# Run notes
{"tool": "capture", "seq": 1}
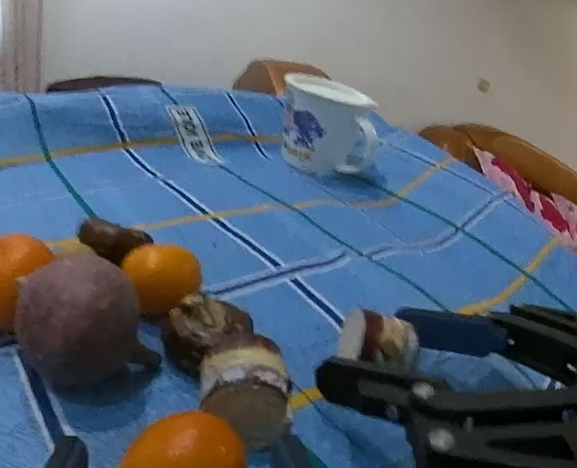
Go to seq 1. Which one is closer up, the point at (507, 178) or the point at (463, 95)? point at (507, 178)
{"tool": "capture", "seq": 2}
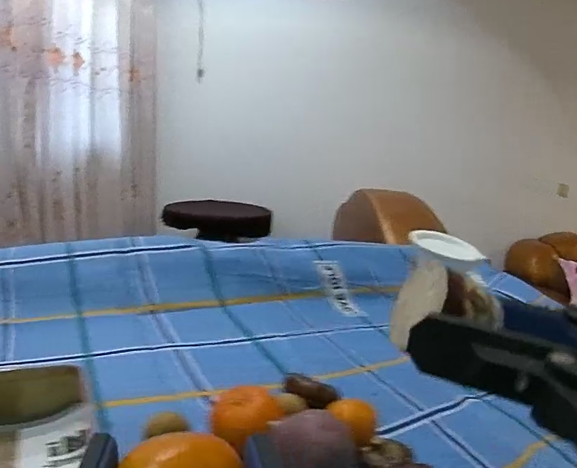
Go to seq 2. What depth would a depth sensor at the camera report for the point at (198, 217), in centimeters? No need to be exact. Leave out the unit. 212
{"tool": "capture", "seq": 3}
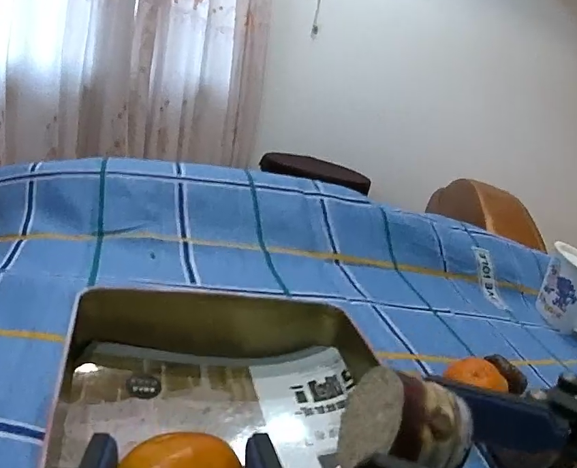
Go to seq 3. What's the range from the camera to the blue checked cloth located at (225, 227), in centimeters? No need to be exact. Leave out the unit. 41
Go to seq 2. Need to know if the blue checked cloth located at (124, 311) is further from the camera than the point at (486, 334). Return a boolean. true
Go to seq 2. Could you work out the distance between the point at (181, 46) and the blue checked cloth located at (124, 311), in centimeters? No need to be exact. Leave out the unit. 251
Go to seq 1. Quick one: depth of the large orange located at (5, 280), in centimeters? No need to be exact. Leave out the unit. 14
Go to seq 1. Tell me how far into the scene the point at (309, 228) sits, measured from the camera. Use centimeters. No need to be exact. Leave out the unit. 31
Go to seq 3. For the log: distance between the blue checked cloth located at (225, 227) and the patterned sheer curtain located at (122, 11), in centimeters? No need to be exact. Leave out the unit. 117
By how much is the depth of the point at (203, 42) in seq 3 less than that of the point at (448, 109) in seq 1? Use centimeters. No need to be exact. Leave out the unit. 93
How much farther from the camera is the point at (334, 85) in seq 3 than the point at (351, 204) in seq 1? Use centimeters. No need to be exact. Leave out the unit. 213
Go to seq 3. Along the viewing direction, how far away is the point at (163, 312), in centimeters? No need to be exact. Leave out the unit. 21
